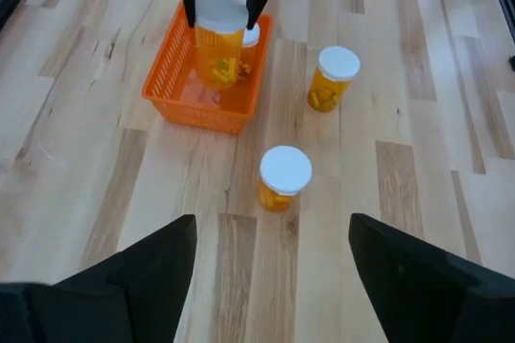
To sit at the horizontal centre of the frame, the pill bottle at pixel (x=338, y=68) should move left.
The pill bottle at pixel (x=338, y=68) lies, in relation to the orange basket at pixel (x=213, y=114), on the right side of it in the image.
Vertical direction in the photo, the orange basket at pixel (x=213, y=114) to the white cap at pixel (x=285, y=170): down.
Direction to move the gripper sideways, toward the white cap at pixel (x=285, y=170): right.
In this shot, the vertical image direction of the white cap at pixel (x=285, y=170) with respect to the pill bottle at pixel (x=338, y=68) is down.
